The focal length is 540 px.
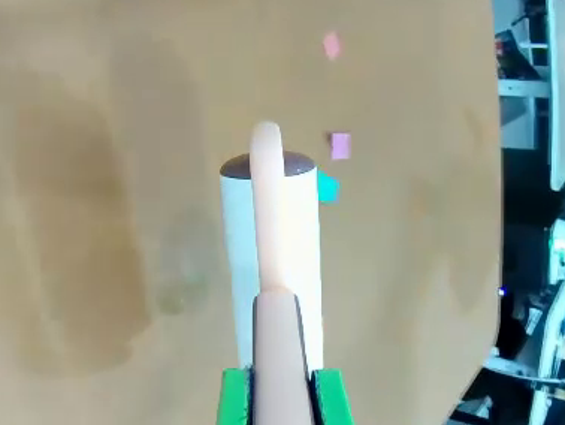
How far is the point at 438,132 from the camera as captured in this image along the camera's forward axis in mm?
546

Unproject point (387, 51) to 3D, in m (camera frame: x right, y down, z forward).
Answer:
(0.091, -0.140, 0.450)

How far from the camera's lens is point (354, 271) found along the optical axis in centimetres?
43.2

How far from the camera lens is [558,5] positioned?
1.42 m

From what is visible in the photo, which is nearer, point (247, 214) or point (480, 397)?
point (247, 214)

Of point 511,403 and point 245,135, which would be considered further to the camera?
point 511,403

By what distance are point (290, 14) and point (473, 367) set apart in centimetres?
59.6

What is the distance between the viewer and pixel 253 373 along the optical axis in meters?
0.14

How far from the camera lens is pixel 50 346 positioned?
0.23 meters

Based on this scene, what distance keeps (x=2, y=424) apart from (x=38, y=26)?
17.5 cm

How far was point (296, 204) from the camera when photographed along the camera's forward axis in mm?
171

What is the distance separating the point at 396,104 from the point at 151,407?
0.33 metres

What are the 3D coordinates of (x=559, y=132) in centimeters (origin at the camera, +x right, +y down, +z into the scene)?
(83.1, -25.3, 147.6)

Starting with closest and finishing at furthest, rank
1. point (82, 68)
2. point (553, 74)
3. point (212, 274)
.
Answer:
1. point (82, 68)
2. point (212, 274)
3. point (553, 74)

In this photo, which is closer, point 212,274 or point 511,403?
point 212,274

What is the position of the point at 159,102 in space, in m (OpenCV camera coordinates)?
(-0.061, -0.056, 0.264)

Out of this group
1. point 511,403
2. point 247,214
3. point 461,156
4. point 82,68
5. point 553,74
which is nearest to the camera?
point 247,214

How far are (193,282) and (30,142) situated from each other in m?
0.12

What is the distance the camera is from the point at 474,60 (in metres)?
0.64

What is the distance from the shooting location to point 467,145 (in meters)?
0.62

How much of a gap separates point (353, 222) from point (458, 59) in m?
0.29

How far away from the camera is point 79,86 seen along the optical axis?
0.749ft

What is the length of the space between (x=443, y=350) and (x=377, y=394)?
16.9 centimetres
